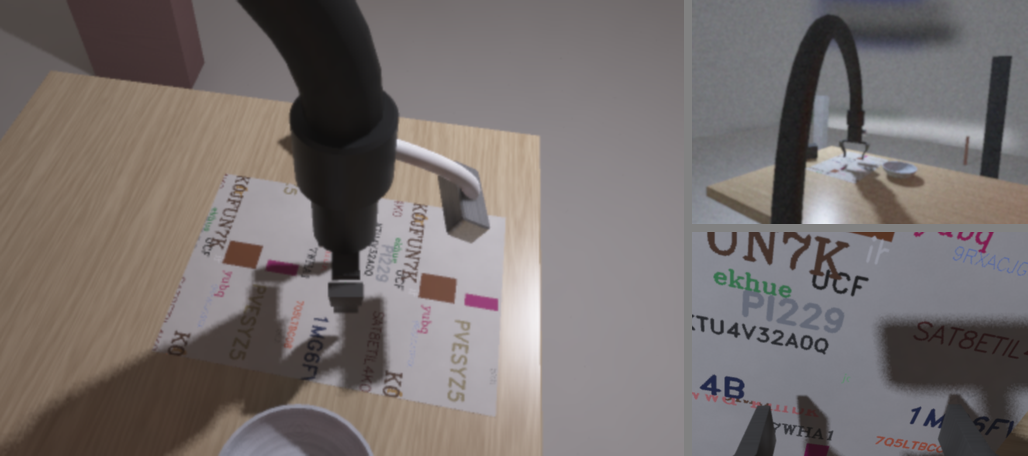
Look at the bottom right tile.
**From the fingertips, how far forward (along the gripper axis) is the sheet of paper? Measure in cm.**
roughly 2.5 cm

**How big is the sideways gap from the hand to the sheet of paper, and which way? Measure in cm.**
1.0 cm to the left

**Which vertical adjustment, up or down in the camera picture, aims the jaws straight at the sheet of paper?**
up

